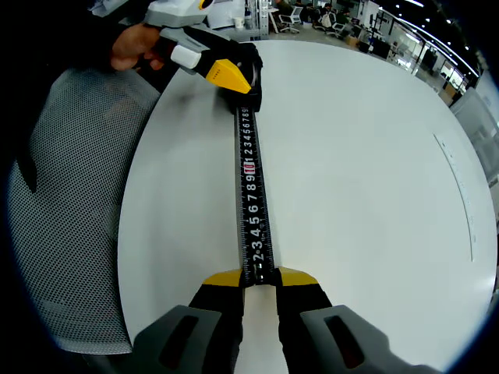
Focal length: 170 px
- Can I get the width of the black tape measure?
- 2.2 centimetres
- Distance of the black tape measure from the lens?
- 11.8 centimetres
